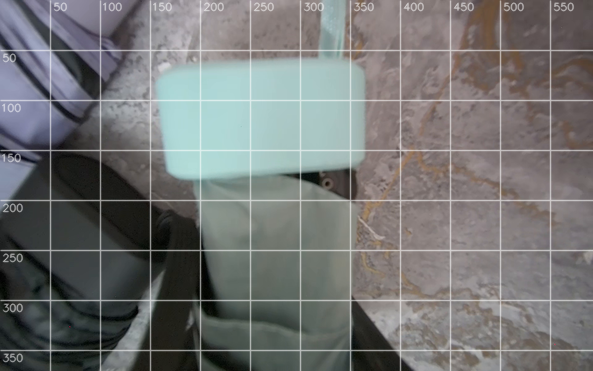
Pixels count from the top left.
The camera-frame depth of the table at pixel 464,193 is 3.6 inches.
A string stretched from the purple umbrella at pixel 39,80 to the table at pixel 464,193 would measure 6.4 inches.
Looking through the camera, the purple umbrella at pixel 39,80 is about 2.6 inches away.
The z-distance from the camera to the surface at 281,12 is 3.0 inches.
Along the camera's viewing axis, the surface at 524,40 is 3.1 inches out.
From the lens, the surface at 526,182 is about 3.5 inches away.
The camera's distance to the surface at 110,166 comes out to 3.5 inches.
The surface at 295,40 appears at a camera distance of 3.1 inches.
